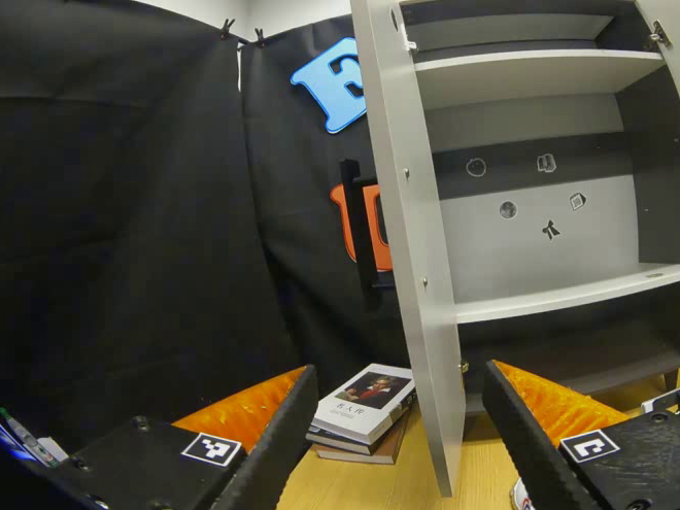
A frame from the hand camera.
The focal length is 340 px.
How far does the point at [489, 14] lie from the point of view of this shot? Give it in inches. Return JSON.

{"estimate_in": 15.2}

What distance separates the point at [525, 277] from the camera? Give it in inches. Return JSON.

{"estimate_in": 25.2}

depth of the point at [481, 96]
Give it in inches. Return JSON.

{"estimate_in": 21.1}

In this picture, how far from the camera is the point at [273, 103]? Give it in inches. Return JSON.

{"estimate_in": 34.8}

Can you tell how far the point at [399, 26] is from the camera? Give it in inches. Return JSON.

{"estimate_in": 12.6}

